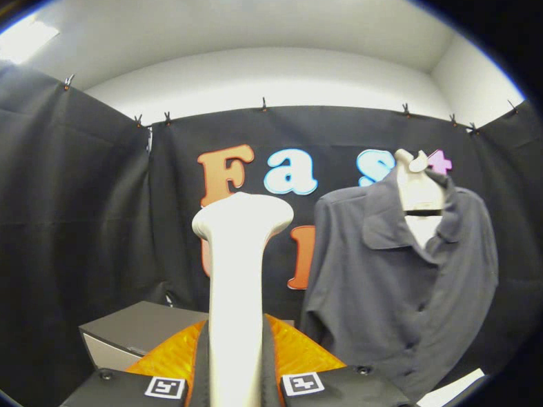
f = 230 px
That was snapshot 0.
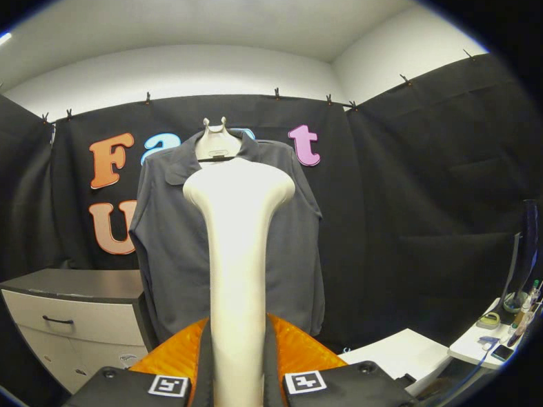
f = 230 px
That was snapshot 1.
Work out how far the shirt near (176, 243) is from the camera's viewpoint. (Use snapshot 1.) About 18.4 in
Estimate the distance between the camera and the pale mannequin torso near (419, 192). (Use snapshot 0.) About 15.1 in
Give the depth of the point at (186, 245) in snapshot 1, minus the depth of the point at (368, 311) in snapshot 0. 6.0 in
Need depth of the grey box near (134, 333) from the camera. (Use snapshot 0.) About 14.9 in
